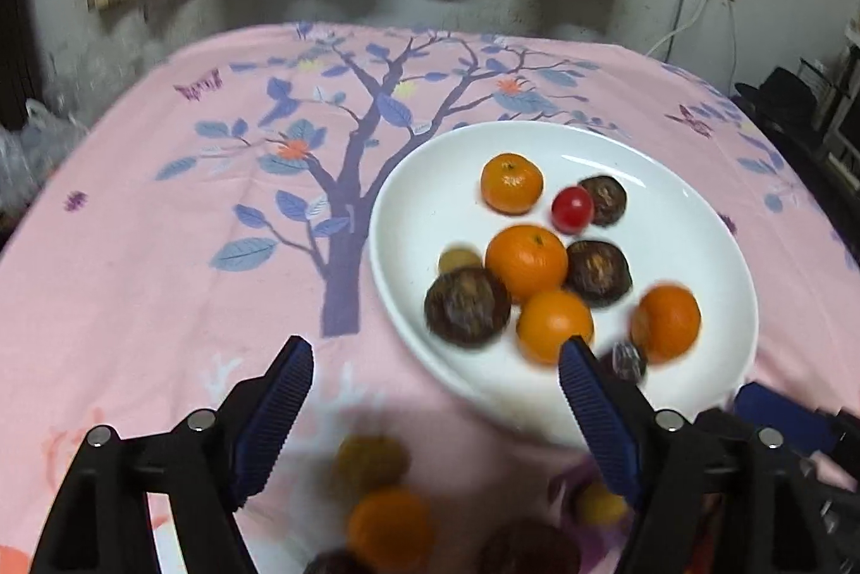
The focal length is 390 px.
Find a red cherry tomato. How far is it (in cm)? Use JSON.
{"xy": [571, 207], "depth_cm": 24.3}
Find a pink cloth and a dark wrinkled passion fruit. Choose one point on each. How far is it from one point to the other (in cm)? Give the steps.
Pink cloth: pixel (203, 230), depth ≈ 23.7 cm
Dark wrinkled passion fruit: pixel (466, 304), depth ≈ 18.0 cm
Offset in the image plane ≈ 18.0 cm
Depth offset = 23.7 − 18.0 = 5.7 cm
Distance = √(offset in the image plane² + depth offset²) = √(18.0² + 5.7²) = 18.9 cm
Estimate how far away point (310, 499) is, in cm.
14.1
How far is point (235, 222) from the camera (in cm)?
24.6
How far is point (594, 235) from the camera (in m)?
0.259
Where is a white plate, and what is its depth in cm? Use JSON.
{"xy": [669, 235], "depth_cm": 26.0}
